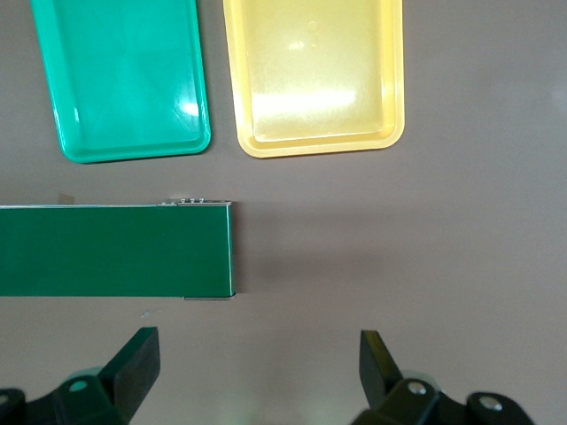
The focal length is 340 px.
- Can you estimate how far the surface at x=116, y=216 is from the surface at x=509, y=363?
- 0.743 m
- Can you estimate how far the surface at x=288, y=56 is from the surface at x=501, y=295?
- 0.557 m
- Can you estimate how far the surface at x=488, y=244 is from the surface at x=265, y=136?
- 0.429 m
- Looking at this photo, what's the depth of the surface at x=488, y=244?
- 0.593 m
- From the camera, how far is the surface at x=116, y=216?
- 0.533 m
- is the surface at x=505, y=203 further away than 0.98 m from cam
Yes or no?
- no
